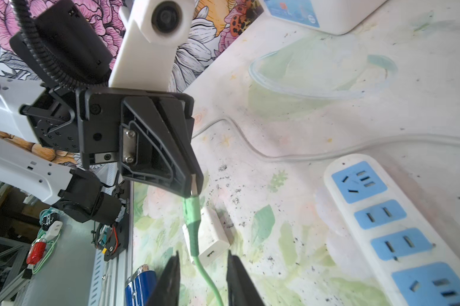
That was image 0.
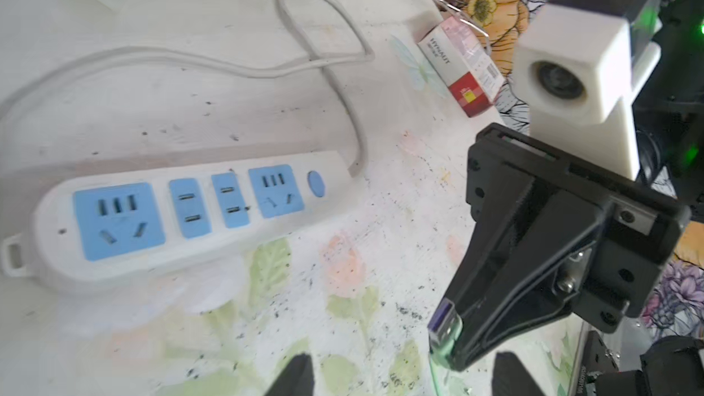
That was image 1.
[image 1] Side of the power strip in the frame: left.
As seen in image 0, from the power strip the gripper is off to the left.
